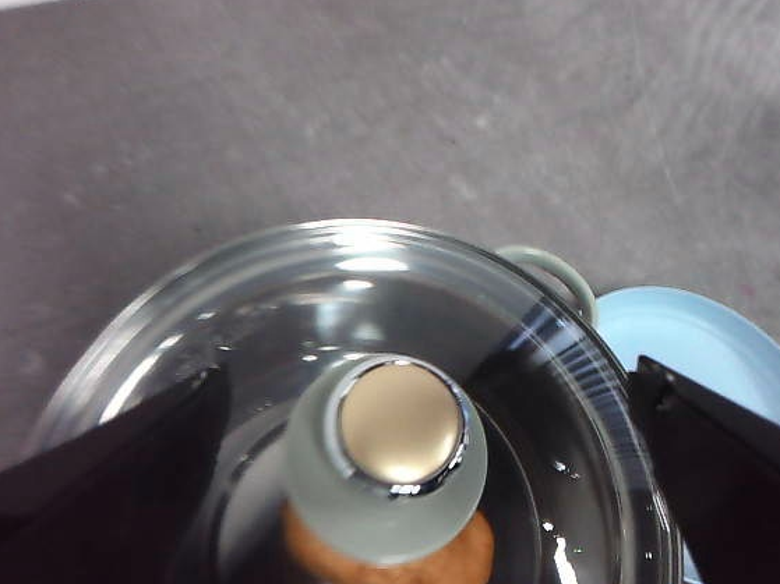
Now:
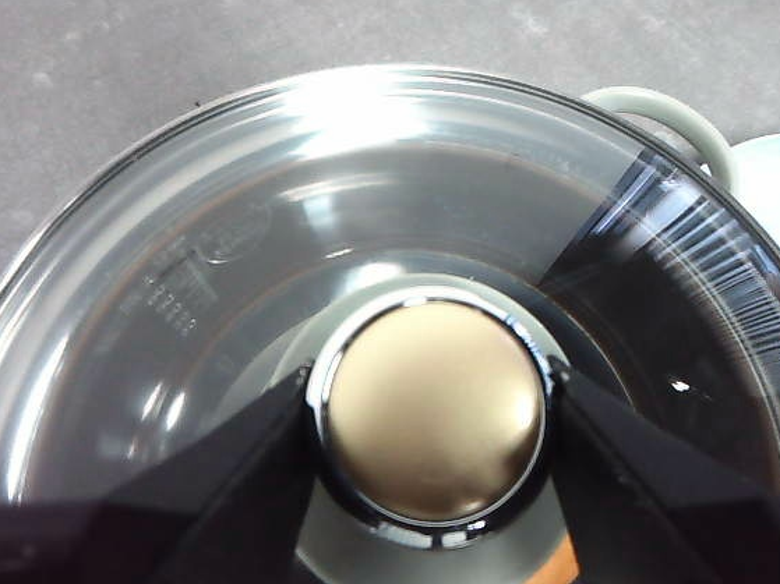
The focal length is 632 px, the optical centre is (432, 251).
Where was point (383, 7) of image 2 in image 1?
[352, 169]
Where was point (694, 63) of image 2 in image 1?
[584, 230]
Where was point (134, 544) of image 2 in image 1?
on the gripper
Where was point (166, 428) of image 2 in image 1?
hidden
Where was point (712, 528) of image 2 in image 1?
on the gripper
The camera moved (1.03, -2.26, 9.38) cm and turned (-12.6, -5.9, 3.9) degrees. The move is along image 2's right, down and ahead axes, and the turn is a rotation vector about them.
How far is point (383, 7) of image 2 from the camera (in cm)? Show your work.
Same point in image 1: (352, 169)
Lens distortion: small
With the camera's turn undone = (352, 169) rotated by (12.6, 5.9, -3.9) degrees = (405, 26)
Parallax in x = 405 - 383 = 22 px
Pixels from centre = 405 - 432 = -27 px
Depth = (focal length * move right - pixels from centre * move ahead) / parallax = (632 * 1.03 - (-27) * 9.38) / 22 = (650.96 - (-253.26)) / 22 = 904.22 / 22 = 41.1 cm
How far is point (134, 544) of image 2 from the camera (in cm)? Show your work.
Same point in image 1: it moves with the camera, so can't triangulate
Estimated depth ~ 6.1 cm
